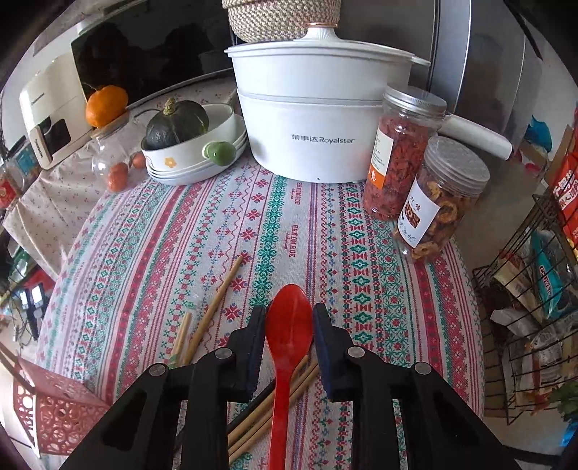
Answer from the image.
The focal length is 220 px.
* **the white bowl at (188, 159) distance to camera:** 9.5 in
* **relative depth the tablecloth at (325, 231) wrt the red spoon at (289, 329):** 4.5 in
* **point (384, 112) depth from viewpoint:** 6.2 in
